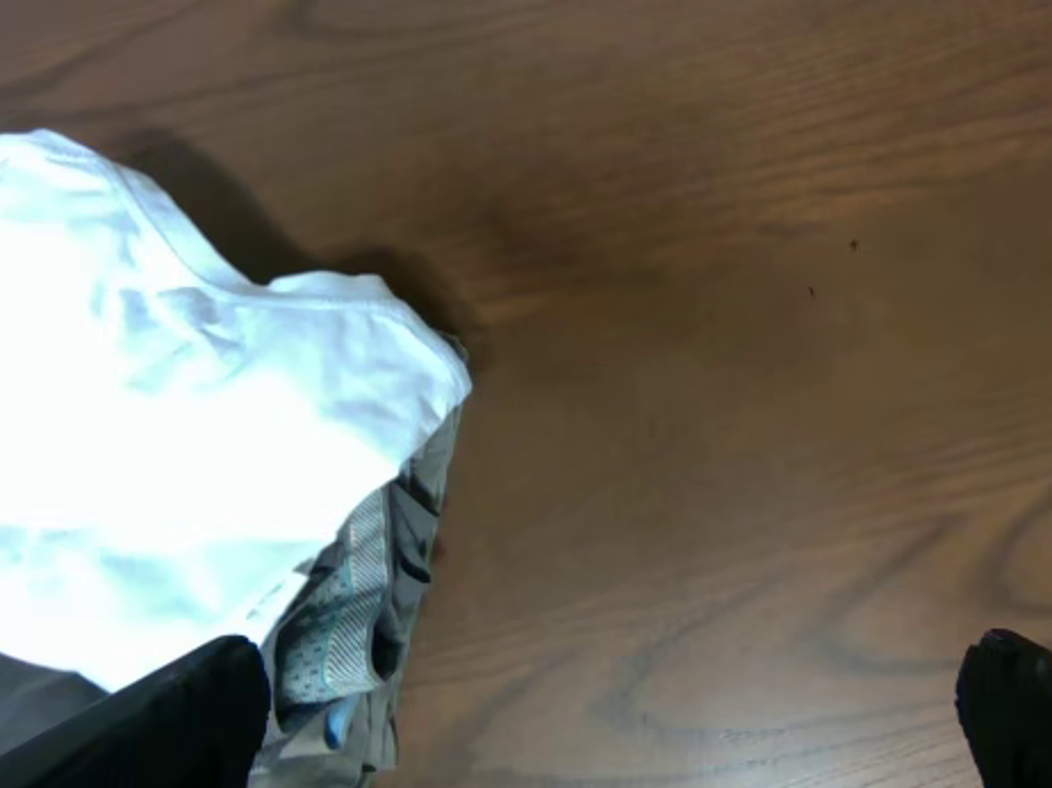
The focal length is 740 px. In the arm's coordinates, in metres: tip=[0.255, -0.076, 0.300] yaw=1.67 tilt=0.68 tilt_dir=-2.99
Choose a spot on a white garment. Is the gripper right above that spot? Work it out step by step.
White garment: at (151, 413)
Going straight down, the gripper lands at: (637, 599)
Offset right in the image ≈ -0.205 m
Offset up in the image ≈ 0.077 m
Image right, in the arm's axes = (cos(yaw), sin(yaw)) = (cos(1.67), sin(1.67)) = (-0.099, 0.995)
Image up, in the arm's axes = (-sin(yaw), cos(yaw)) = (-0.995, -0.099)
Move = offset right · image right + offset up · image up = -0.205 · (-0.099, 0.995) + 0.077 · (-0.995, -0.099) = (-0.056, -0.212) m
New position = tip + move = (0.255, -0.076) + (-0.056, -0.212) = (0.199, -0.288) m
Length of the move = √((-0.056)² + (-0.212)²) = 0.219 m
Lined up (within 0.02 m)? 0.219 ≥ 0.02, so no
